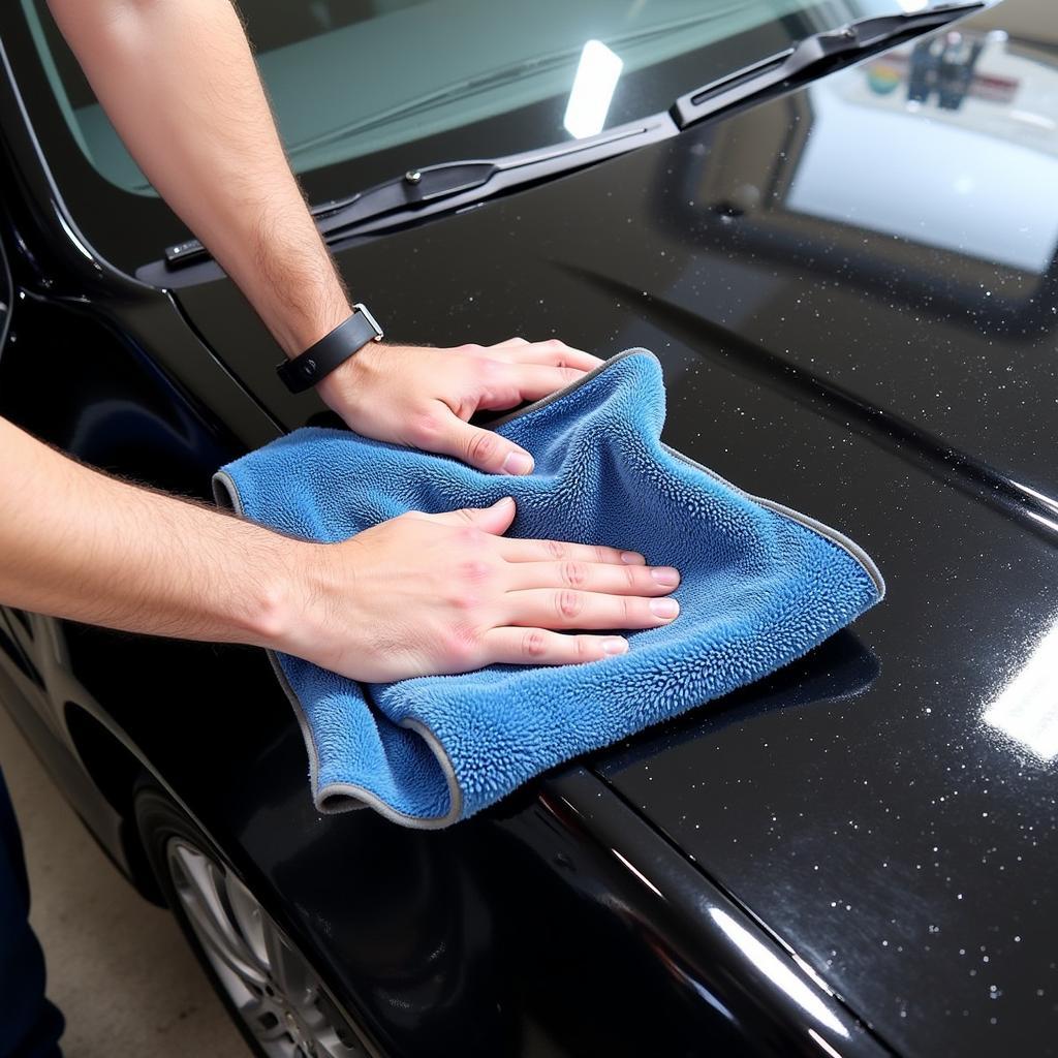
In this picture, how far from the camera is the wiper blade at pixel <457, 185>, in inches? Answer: 44.1 in.
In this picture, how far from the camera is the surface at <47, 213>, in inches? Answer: 43.2 in.
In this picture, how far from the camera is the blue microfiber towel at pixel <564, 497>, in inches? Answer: 35.0 in.
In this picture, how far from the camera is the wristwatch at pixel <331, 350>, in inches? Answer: 38.7 in.
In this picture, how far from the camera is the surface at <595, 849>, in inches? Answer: 30.4 in.
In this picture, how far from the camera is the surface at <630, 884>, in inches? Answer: 30.0 in.
